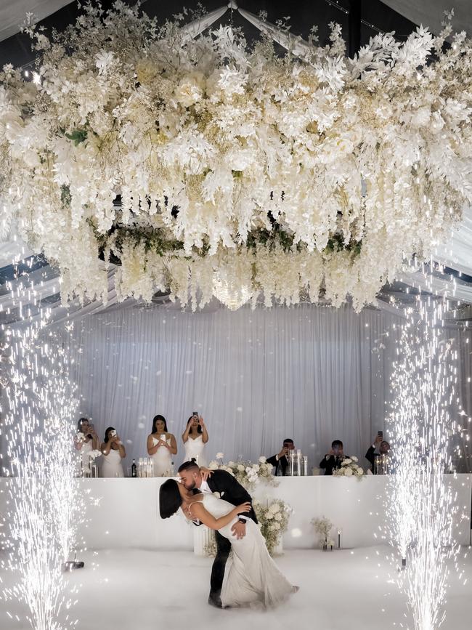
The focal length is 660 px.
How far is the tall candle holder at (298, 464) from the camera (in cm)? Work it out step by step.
Endpoints: (298, 449), (298, 476)
Actual span ≈ 28.4 cm
Apparent span = 476 − 449 = 27 px
Depth = focal length × actual span ÷ apparent span = 660 × 28.4 ÷ 27 = 694.2 cm
